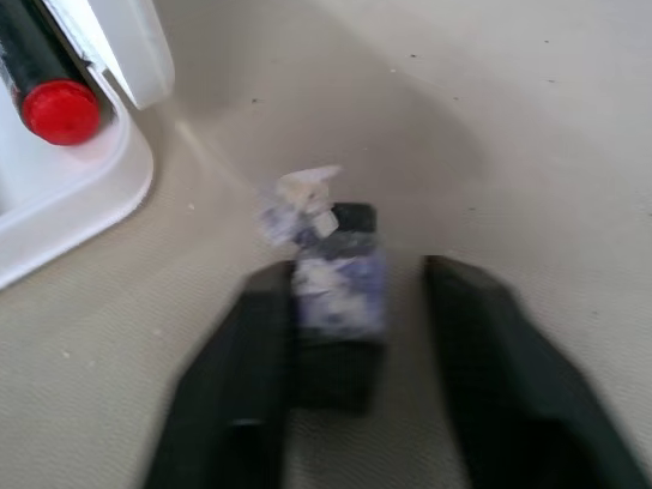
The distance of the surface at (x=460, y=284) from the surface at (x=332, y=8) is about 105 millimetres.
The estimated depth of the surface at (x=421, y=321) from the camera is 96 millimetres.
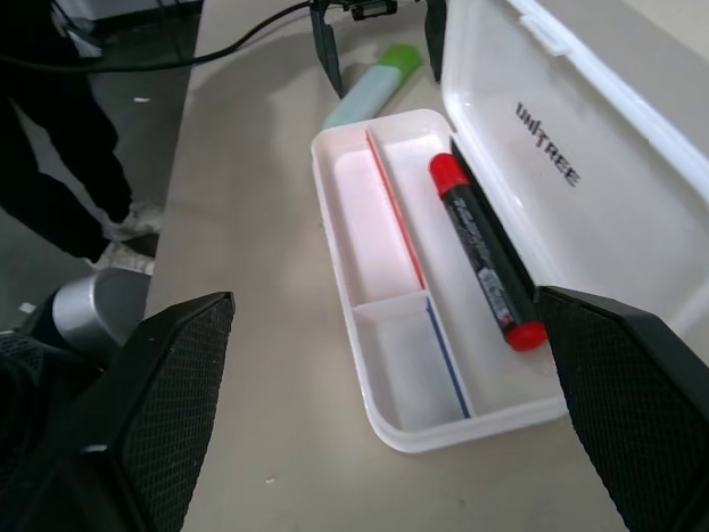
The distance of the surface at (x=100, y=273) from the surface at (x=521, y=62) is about 360 millimetres.
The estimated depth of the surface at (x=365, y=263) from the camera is 233 millimetres.
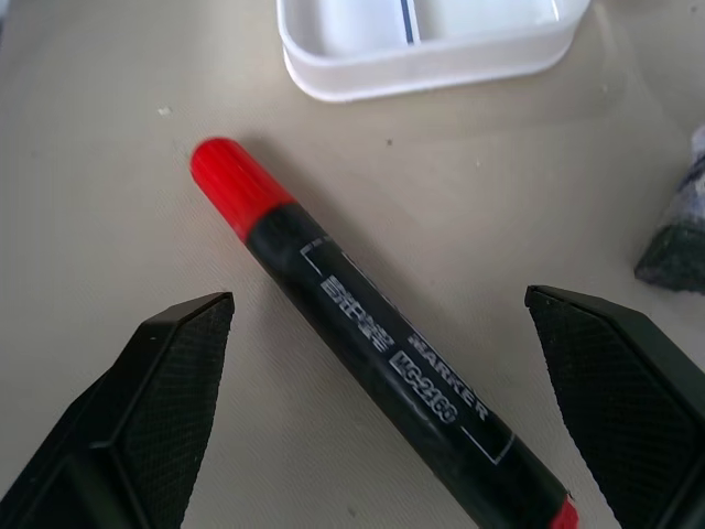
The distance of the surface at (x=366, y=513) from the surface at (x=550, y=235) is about 81 millimetres.
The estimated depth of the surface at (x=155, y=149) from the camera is 129 millimetres.
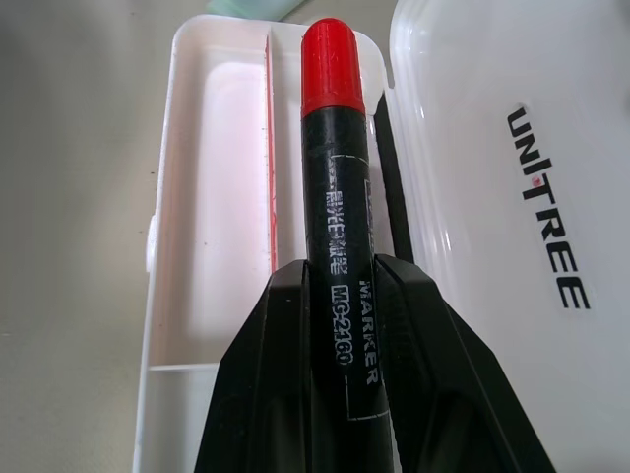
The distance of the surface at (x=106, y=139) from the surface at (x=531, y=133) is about 140 millimetres.
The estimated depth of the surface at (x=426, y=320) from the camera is 68 millimetres.
